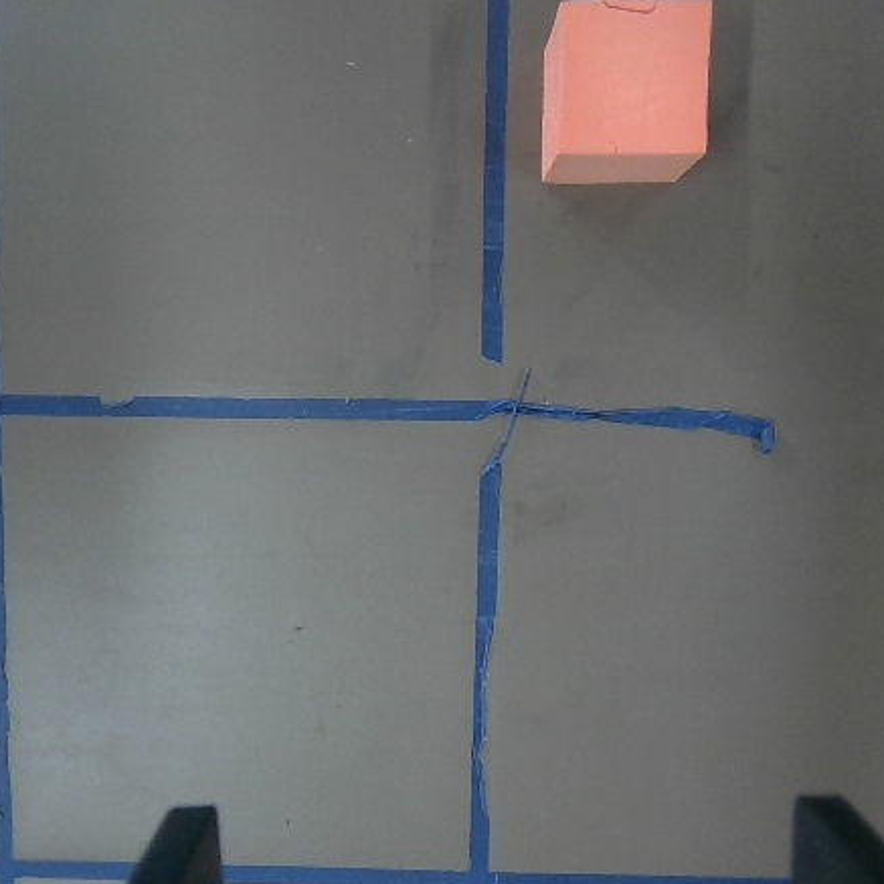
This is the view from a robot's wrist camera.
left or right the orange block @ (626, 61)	Right.
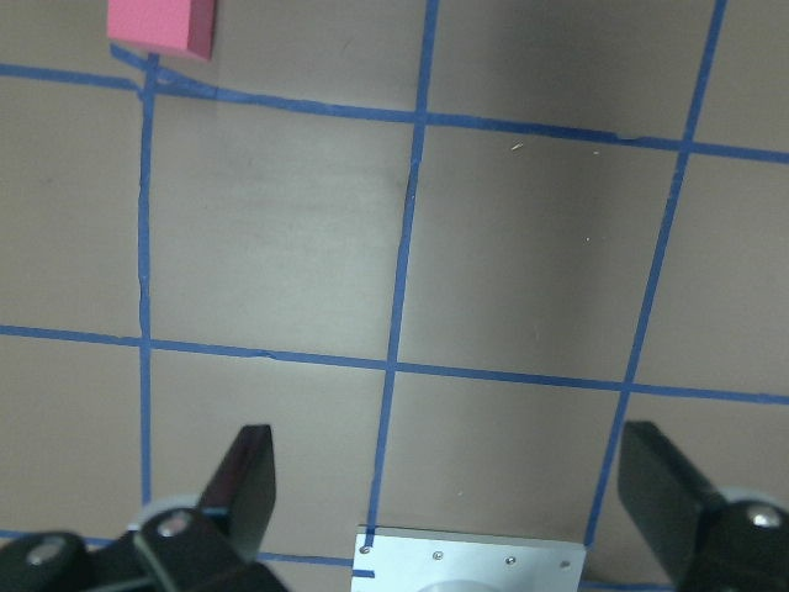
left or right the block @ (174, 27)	Left.
